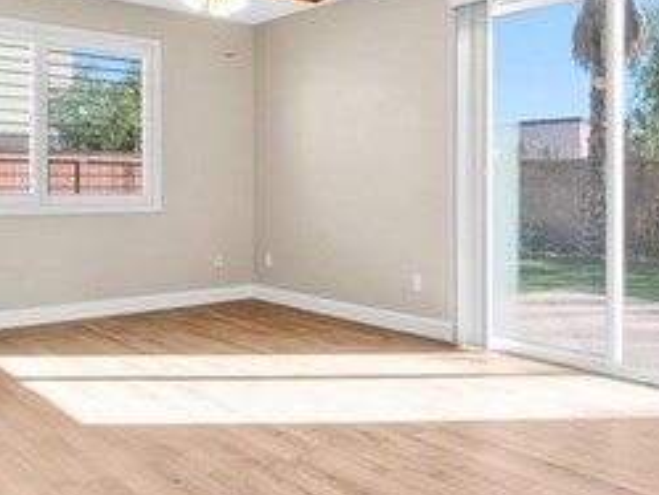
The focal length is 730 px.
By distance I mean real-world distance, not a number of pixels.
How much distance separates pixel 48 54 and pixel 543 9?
394 cm

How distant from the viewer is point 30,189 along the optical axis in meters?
6.35

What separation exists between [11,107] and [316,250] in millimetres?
2530

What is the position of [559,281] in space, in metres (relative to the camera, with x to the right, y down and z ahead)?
(1.50, 0.23, 4.55)

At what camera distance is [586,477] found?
271 centimetres

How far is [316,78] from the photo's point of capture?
6473 millimetres

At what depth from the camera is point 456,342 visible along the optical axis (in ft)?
16.8

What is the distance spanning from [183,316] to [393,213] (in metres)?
2.03

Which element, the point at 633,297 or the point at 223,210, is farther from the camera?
the point at 223,210

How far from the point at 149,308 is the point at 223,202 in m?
1.14

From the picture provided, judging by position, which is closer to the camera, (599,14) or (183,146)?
(599,14)

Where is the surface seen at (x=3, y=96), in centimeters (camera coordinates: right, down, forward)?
(-234, -117, 619)

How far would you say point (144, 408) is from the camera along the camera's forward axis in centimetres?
399

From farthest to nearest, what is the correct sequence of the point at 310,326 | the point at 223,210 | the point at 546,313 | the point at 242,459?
the point at 223,210 > the point at 310,326 > the point at 546,313 > the point at 242,459

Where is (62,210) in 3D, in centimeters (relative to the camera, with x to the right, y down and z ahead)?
(-201, -33, 648)

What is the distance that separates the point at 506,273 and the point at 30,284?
373cm

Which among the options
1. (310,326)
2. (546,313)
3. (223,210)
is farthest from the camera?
(223,210)

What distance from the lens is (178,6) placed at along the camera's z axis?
6624 mm

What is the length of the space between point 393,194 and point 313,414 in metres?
2.39

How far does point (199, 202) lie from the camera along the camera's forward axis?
710cm

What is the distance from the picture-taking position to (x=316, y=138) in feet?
21.5

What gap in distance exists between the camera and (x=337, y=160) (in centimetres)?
632
